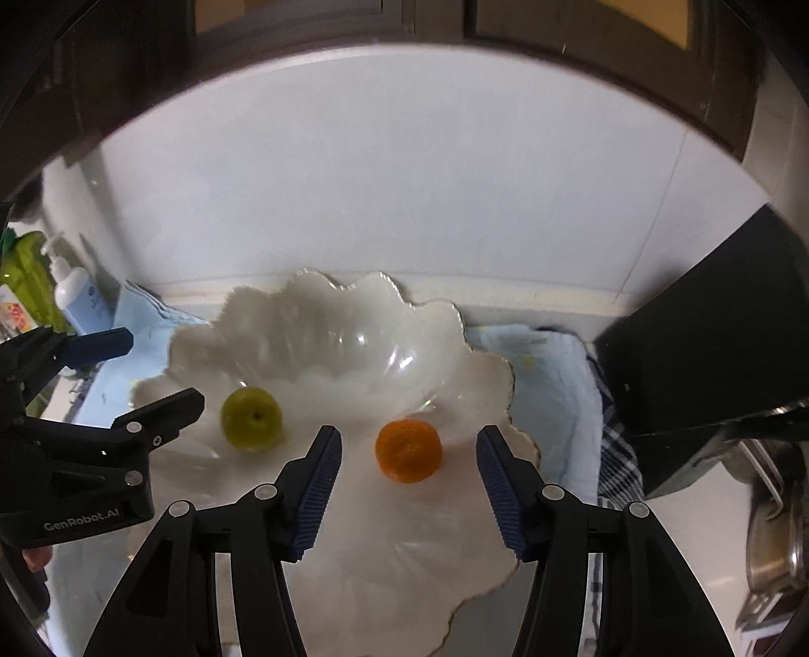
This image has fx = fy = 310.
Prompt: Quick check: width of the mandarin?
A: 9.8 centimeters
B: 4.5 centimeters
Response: B

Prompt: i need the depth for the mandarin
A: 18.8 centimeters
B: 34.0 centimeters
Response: A

